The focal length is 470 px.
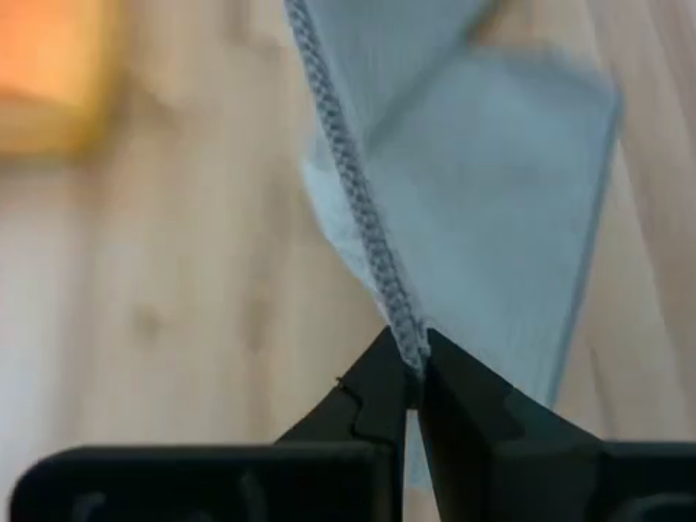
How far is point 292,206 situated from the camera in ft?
0.97

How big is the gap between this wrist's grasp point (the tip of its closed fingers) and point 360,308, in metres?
0.17

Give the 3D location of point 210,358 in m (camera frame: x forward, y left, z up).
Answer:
(0.271, 0.078, -0.056)

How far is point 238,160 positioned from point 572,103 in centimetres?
22.0

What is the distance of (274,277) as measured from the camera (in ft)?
0.93

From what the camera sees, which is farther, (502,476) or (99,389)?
(99,389)

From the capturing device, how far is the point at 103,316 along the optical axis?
283 mm

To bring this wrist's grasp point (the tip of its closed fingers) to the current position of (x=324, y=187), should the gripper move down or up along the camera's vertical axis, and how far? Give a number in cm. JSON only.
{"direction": "up", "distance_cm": 6.6}

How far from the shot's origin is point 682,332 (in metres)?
0.26

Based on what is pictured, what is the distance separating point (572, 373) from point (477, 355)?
5.5cm

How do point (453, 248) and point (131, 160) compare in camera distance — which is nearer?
point (453, 248)

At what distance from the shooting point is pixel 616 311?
26.4 centimetres

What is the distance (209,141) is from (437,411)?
278 millimetres

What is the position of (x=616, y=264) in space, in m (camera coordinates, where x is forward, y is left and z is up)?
(0.271, -0.160, -0.002)

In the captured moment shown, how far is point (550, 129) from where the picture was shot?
0.29 meters

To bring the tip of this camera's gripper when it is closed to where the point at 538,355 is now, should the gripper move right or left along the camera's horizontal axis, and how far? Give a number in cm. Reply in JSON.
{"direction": "right", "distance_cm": 9.1}

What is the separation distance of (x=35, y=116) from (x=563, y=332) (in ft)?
1.08

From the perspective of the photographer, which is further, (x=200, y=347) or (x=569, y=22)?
(x=569, y=22)

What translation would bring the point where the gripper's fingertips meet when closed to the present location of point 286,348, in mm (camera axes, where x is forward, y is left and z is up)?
(161, 49, -30)

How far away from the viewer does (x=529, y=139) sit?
0.29m

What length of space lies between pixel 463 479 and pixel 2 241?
33.4 cm

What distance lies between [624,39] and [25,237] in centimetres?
41.8

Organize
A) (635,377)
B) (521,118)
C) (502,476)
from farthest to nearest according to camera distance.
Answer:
(521,118), (635,377), (502,476)

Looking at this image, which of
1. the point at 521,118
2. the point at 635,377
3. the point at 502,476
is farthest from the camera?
the point at 521,118

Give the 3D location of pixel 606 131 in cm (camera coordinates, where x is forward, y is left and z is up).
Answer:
(29.5, -16.7, 8.4)

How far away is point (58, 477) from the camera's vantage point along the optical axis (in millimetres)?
36

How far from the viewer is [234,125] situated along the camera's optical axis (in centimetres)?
31.5
